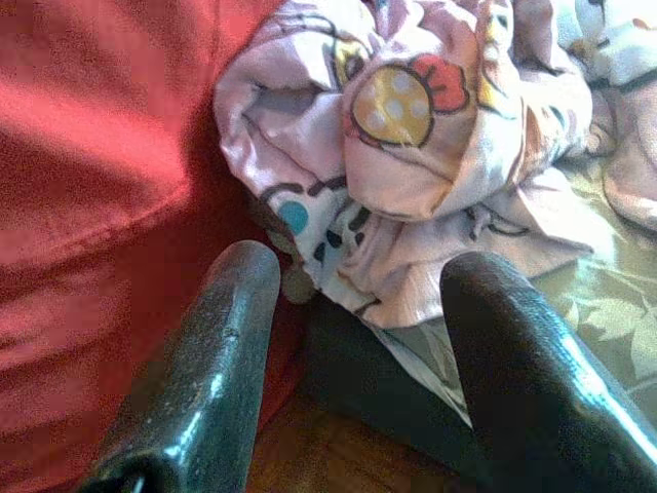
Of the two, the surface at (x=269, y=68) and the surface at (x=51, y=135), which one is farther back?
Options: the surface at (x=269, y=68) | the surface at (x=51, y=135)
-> the surface at (x=269, y=68)
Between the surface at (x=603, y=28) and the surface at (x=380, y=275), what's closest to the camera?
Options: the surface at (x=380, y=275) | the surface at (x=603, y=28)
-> the surface at (x=380, y=275)
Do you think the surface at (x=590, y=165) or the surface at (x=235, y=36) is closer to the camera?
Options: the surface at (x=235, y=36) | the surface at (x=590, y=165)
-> the surface at (x=235, y=36)
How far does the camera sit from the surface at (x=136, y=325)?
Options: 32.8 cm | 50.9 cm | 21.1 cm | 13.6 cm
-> 32.8 cm
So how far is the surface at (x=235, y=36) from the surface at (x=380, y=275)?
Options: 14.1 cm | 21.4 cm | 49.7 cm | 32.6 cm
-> 21.4 cm
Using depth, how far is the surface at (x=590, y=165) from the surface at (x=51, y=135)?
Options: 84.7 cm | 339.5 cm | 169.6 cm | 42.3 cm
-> 42.3 cm
